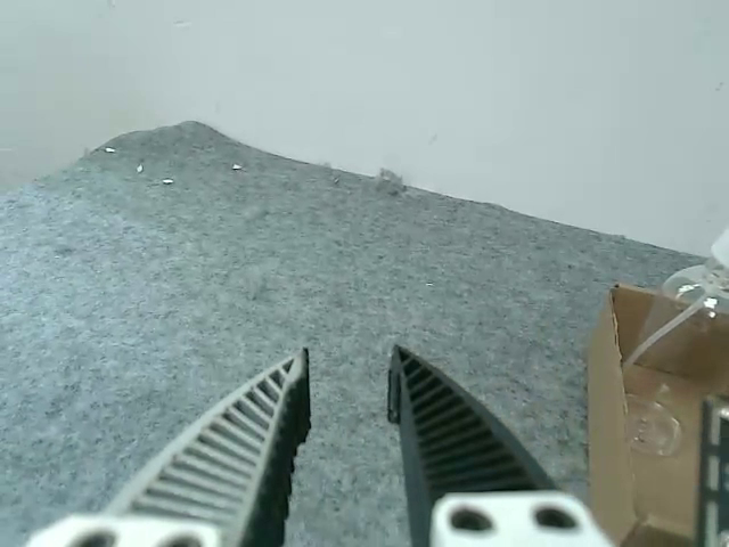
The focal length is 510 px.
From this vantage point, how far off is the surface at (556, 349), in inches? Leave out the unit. 14.5
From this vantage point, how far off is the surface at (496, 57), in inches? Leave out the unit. 18.3
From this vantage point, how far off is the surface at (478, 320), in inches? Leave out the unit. 15.0
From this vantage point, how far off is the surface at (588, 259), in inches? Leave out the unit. 17.9
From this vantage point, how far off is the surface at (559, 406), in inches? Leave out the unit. 13.1
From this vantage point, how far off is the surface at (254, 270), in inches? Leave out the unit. 16.1
